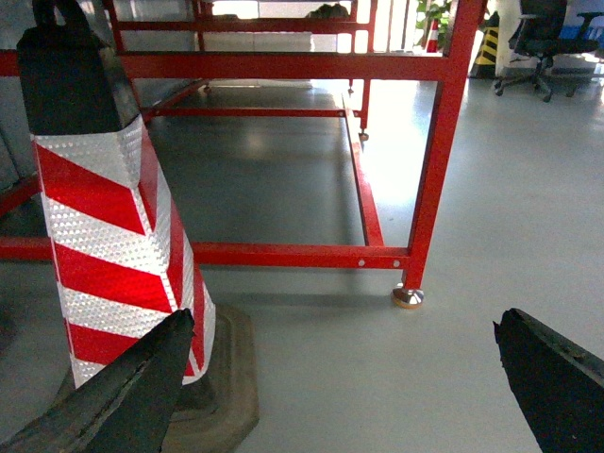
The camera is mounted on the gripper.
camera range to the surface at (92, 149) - 45.5 cm.
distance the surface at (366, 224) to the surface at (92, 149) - 68.9 cm.
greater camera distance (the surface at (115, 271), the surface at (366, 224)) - The surface at (366, 224).
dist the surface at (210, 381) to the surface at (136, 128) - 44.5 cm.
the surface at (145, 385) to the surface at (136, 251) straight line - 48.6 cm.
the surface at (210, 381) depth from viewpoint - 68.1 cm.
